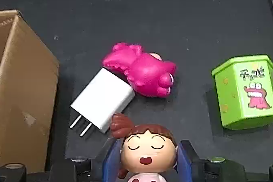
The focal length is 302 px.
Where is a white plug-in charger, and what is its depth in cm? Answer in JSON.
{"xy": [102, 106], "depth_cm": 26.1}
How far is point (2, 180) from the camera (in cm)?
8.0
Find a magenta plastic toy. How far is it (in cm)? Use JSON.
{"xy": [141, 70], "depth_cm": 25.7}
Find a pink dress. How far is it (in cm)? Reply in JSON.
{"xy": [146, 155], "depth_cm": 12.7}
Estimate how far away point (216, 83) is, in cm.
25.4
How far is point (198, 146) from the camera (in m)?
0.256
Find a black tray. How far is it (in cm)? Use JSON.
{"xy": [141, 1], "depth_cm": 33.4}
